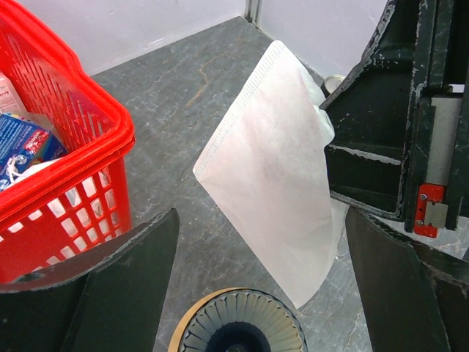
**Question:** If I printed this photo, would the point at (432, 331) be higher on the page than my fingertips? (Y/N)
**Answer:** N

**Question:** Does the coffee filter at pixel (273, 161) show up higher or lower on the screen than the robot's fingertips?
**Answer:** higher

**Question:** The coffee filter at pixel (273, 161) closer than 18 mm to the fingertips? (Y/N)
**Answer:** N

